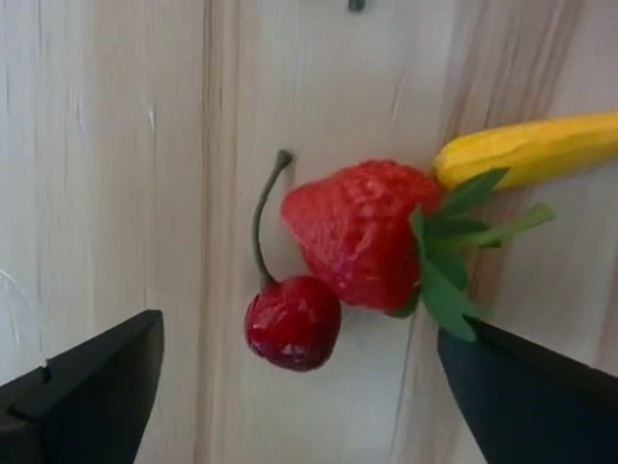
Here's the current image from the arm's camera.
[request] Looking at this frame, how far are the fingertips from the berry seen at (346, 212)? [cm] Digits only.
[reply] 3.6
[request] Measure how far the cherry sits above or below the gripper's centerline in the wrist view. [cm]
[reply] up by 0.9
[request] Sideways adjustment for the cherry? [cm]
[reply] left by 0.3
